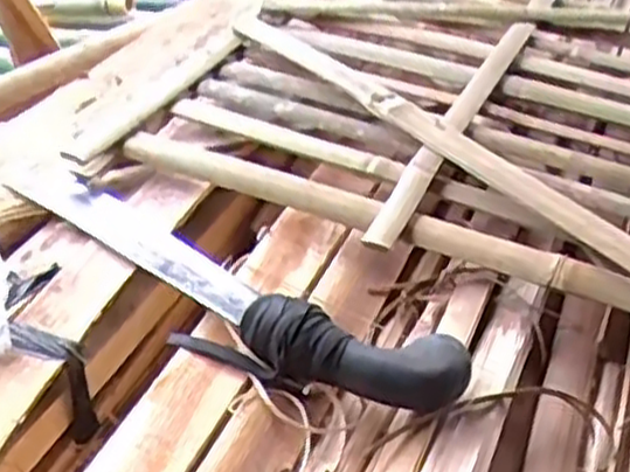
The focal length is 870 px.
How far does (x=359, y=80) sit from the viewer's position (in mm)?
745

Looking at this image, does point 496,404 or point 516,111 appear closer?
point 496,404

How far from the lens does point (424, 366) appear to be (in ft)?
1.65

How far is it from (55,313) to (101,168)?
15.7 centimetres

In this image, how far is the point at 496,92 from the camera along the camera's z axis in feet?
2.46

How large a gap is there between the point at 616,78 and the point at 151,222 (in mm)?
450

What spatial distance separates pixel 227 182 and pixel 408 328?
0.603ft

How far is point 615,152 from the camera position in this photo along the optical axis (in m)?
0.71

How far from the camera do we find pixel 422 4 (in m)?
0.89

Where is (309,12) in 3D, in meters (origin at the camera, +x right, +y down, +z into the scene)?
(-0.006, -0.224, 0.868)

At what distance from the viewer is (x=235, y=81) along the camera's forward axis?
78.8cm

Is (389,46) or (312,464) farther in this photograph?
(389,46)

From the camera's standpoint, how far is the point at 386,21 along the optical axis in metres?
0.89

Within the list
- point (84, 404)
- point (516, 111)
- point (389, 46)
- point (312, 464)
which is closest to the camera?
point (312, 464)

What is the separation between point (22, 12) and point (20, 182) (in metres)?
0.39

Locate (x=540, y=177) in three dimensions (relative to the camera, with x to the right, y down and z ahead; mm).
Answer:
(175, -46, 675)

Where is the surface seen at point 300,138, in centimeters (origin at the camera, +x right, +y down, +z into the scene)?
(-1.1, -7.8, 69.6)

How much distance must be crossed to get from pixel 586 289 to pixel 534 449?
0.393ft

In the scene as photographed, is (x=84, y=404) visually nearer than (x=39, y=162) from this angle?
Yes

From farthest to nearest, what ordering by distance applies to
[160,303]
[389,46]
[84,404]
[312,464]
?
[389,46]
[160,303]
[84,404]
[312,464]

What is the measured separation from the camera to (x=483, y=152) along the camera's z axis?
0.68m

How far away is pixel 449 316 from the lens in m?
0.59

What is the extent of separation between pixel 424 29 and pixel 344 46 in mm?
85
